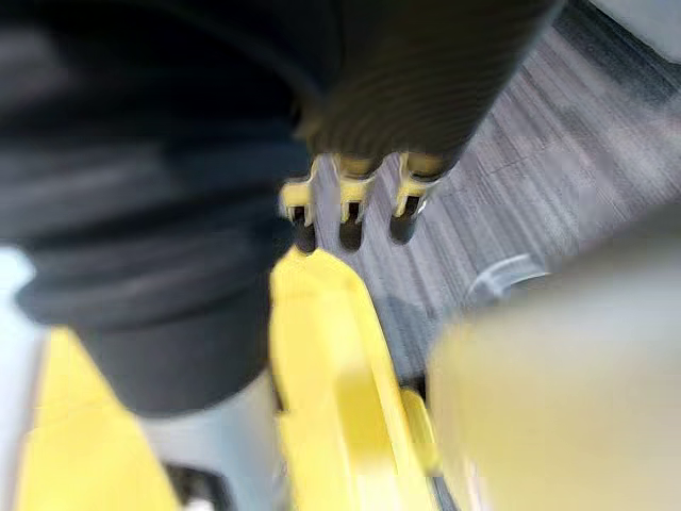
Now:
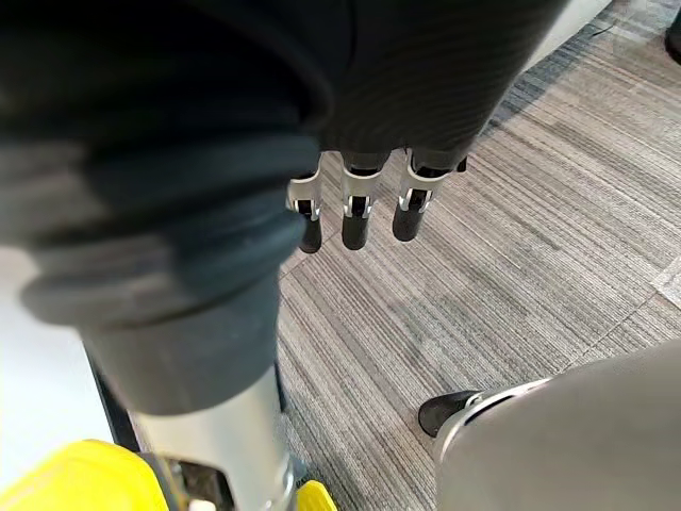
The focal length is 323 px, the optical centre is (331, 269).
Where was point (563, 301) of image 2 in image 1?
out of view
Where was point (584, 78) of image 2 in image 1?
out of view
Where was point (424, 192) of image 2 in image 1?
on the gripper
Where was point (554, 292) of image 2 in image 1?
out of view
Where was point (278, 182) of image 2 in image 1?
on the gripper
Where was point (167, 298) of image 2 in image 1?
on the gripper
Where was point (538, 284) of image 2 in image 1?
out of view
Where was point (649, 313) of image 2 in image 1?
out of view
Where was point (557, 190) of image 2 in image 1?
out of view
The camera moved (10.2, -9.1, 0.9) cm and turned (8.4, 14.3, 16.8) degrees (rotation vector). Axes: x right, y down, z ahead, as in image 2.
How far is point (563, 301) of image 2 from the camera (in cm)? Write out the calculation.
In image 1: out of view, so can't triangulate
Estimated depth ≈ 52.8 cm
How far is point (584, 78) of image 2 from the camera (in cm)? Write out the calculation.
In image 1: out of view, so can't triangulate
Estimated depth ≈ 64.3 cm
